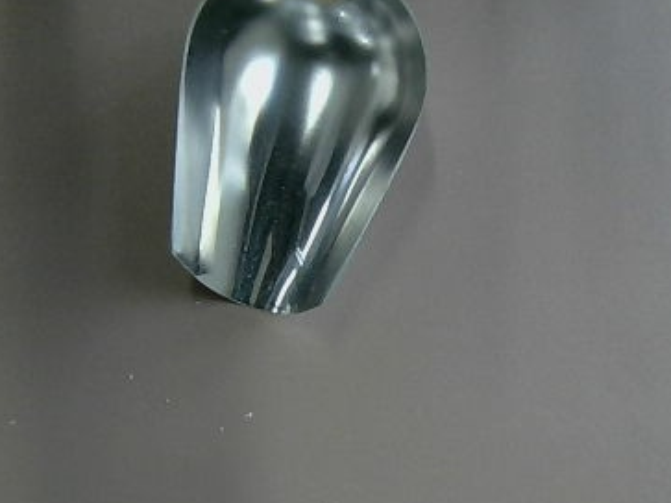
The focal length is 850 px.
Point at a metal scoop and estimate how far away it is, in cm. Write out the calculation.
Pixel: (298, 126)
Opposite edges: (180, 94), (420, 110)
Apparent size = sqrt((420 - 180)^2 + (110 - 94)^2) = 241 px
Actual size: about 9.6 cm
Depth = focal length * actual size / apparent size = 850 * 9.6 / 241 = 33.9 cm
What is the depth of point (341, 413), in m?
0.381
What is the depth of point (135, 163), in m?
0.377
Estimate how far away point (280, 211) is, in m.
0.359
